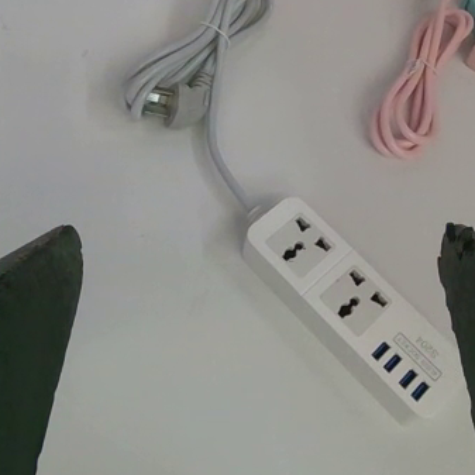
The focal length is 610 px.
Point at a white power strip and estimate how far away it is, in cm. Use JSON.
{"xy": [377, 334], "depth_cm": 36.5}
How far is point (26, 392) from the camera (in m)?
0.113
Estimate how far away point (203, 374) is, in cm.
37.2
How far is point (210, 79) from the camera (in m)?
0.474
